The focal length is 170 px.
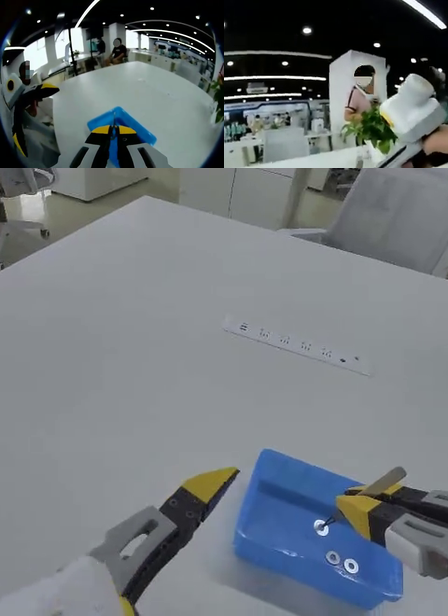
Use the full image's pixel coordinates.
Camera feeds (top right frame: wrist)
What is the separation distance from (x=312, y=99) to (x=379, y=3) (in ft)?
12.367

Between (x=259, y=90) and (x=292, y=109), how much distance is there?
4.295 ft

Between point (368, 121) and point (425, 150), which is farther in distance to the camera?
point (368, 121)

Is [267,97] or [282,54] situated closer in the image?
[282,54]

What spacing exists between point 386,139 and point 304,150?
1.210 metres

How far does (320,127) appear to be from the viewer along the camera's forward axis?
3.663 m

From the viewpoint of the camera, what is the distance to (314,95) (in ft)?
17.611

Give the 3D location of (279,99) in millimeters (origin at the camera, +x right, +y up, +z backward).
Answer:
(-1829, -384, -5156)

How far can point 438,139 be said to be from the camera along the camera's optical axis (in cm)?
15.8

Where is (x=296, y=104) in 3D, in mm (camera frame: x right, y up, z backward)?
(-1261, -595, -5225)

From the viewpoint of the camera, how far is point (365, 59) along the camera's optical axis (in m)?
3.526

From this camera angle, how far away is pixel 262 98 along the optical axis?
499.6 cm

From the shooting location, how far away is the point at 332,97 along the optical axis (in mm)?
3904

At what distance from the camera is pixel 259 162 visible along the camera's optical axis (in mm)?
3158

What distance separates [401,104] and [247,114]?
5.479 metres

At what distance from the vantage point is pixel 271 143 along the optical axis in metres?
1.525

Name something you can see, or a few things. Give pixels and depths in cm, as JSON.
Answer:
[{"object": "green plant", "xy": [371, 128], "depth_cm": 73.0}]
